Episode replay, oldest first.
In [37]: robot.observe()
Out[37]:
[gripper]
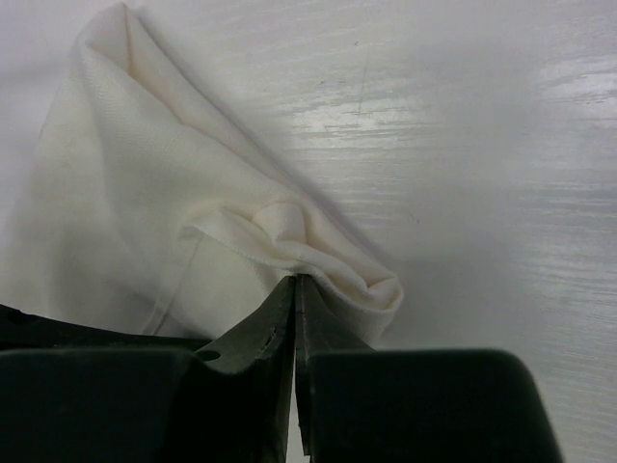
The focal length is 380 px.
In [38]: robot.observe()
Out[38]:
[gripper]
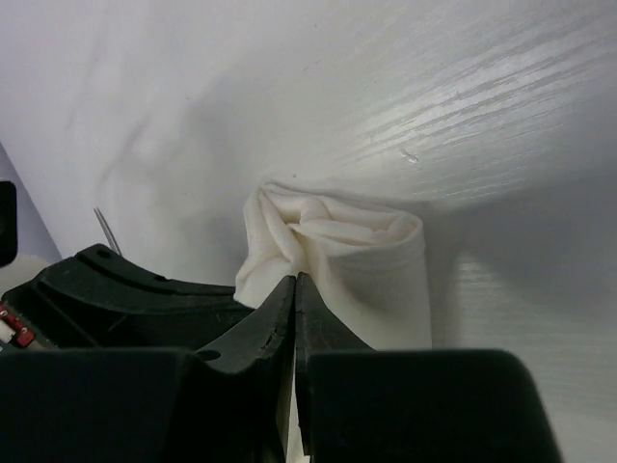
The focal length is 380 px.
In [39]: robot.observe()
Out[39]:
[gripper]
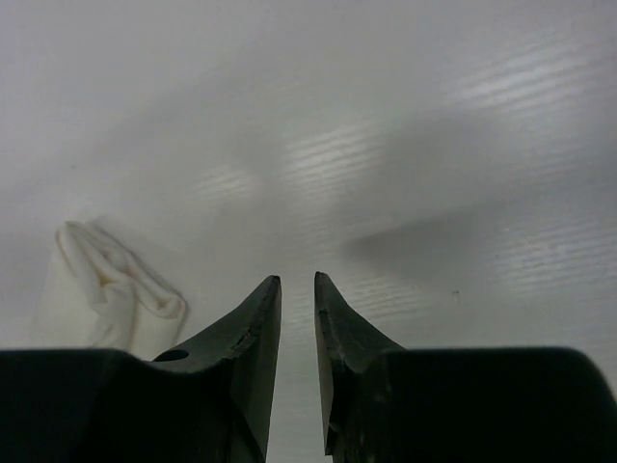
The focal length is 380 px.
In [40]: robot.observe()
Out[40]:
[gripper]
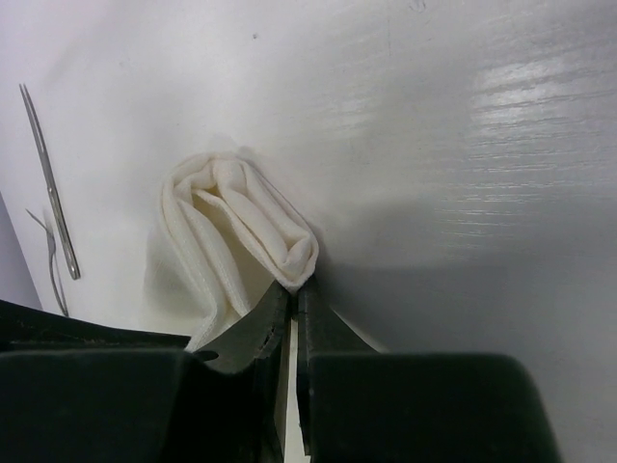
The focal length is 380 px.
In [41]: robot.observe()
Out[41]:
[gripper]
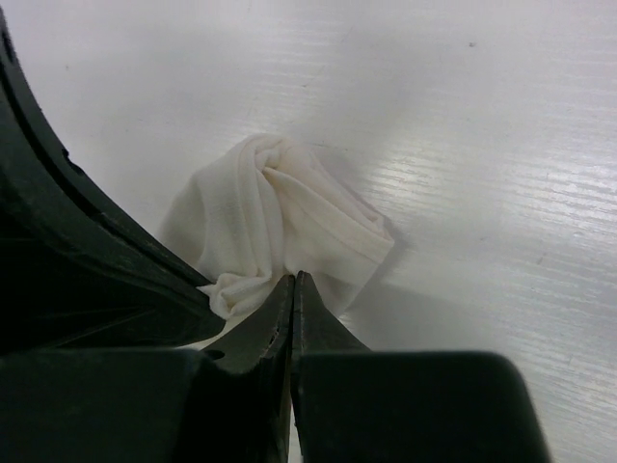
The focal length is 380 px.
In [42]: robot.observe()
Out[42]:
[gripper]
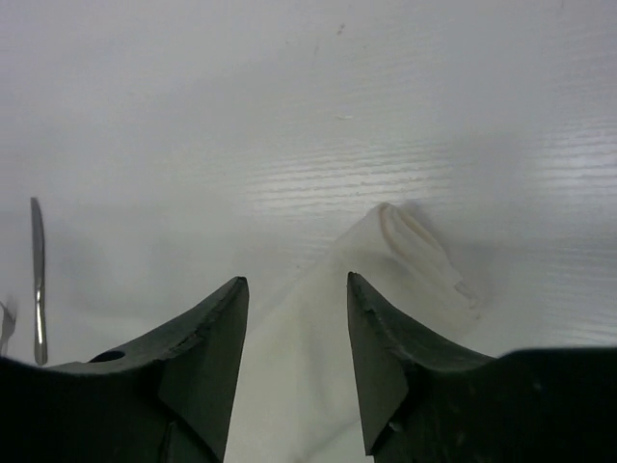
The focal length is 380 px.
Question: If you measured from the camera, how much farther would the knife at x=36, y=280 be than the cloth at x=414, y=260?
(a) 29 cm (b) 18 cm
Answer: (b) 18 cm

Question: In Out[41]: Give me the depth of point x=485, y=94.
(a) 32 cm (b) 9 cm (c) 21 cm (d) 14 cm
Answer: (d) 14 cm

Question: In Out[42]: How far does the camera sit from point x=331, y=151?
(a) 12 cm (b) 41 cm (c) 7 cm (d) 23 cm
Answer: (d) 23 cm

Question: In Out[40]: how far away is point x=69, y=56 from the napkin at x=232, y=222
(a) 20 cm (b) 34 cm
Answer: (a) 20 cm

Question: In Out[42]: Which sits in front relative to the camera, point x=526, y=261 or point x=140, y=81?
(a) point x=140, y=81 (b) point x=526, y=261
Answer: (b) point x=526, y=261

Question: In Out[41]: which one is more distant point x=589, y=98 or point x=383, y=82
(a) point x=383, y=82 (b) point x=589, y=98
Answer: (a) point x=383, y=82

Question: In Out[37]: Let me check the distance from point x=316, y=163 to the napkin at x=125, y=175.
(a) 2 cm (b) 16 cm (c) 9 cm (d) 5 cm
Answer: (c) 9 cm

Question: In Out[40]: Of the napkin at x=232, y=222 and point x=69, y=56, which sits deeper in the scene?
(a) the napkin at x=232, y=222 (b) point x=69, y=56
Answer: (b) point x=69, y=56

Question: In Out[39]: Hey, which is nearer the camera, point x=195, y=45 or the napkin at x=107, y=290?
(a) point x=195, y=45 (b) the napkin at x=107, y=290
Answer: (a) point x=195, y=45

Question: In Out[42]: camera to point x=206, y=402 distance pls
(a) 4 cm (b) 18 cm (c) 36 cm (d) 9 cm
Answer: (d) 9 cm

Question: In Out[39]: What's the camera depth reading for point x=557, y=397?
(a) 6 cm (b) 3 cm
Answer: (b) 3 cm

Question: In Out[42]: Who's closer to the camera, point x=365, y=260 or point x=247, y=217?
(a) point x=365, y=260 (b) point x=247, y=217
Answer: (a) point x=365, y=260

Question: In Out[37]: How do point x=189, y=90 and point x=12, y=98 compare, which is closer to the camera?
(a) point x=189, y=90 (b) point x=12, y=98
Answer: (a) point x=189, y=90

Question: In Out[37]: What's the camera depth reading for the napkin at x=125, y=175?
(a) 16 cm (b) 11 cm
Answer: (a) 16 cm

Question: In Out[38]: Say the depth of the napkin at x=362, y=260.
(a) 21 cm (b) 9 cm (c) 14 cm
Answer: (c) 14 cm

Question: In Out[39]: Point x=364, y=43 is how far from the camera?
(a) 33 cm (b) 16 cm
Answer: (b) 16 cm

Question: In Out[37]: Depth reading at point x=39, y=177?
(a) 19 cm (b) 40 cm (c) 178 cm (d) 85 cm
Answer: (a) 19 cm

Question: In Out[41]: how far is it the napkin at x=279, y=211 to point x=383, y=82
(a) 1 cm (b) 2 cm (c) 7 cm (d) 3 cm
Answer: (c) 7 cm

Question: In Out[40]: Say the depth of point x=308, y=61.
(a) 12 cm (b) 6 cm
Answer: (a) 12 cm

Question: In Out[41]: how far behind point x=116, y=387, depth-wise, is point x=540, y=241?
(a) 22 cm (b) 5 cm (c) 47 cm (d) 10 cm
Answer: (d) 10 cm

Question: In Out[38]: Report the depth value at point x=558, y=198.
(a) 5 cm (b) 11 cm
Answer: (b) 11 cm

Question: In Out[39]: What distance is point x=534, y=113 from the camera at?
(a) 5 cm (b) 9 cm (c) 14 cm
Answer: (c) 14 cm

